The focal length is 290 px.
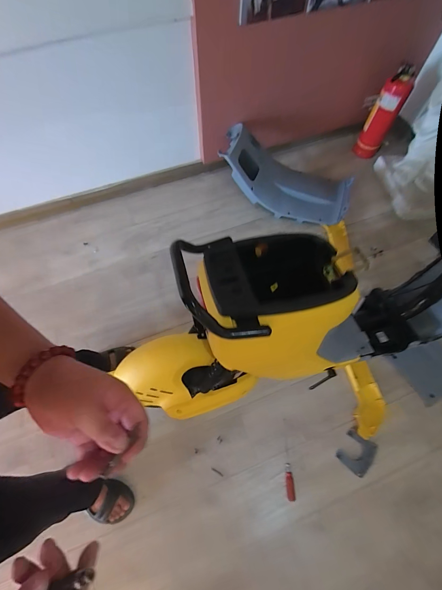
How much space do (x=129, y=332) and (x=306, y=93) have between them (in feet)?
4.464

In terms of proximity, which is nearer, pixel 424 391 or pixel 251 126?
pixel 424 391

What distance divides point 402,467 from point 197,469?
2.392 ft

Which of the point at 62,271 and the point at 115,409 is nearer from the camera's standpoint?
the point at 115,409

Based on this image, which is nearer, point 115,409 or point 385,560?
point 115,409

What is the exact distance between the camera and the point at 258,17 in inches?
40.58

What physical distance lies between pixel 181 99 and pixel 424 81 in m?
1.236

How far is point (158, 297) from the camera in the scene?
1.305 meters

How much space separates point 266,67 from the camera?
120.2cm

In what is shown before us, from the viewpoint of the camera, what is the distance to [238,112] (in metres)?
1.367

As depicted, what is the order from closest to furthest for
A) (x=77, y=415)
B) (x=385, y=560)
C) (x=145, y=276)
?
(x=77, y=415) < (x=385, y=560) < (x=145, y=276)

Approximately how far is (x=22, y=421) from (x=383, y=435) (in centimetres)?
136.2

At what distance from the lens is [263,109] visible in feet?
4.515

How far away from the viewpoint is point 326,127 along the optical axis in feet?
5.216

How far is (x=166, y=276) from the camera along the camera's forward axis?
53.29 inches

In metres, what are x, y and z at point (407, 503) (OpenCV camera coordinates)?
(0.625, 0.695, 0.974)

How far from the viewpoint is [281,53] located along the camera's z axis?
3.834ft

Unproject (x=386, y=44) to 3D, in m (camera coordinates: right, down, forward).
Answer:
(0.713, -1.076, 1.251)

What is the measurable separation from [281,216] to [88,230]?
96.8cm

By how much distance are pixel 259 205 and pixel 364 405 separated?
3.273 feet

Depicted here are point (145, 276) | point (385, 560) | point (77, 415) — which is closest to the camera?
point (77, 415)

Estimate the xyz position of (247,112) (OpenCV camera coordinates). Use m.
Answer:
(0.125, -0.863, 1.375)

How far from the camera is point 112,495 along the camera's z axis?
3.226 feet
